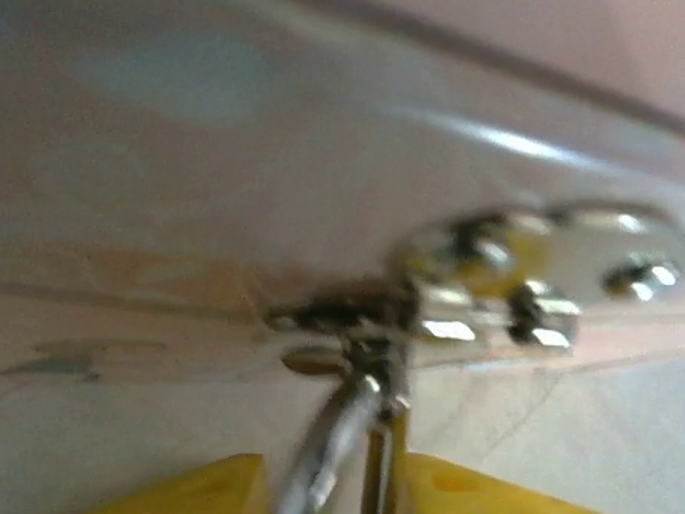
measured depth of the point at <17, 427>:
3 inches
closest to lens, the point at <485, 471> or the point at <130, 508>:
The point at <130, 508>
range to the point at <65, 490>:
3 inches
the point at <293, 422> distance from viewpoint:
4 inches
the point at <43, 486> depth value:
3 inches
